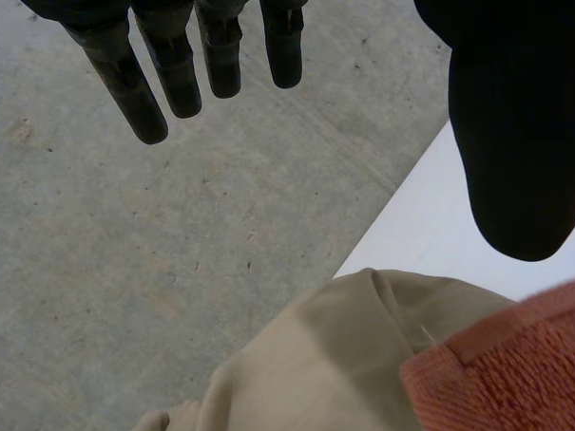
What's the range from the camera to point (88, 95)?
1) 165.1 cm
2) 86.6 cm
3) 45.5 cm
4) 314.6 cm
3
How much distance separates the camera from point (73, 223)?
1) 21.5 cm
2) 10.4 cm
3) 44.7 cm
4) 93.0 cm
3
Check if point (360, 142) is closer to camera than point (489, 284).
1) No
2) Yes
1
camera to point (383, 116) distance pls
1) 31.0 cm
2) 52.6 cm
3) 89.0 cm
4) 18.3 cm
2
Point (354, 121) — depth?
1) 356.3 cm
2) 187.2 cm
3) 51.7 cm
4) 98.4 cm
3
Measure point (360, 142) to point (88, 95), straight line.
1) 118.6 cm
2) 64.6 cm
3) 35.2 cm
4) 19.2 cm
3
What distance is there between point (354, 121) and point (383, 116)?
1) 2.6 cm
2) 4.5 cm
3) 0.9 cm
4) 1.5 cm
2
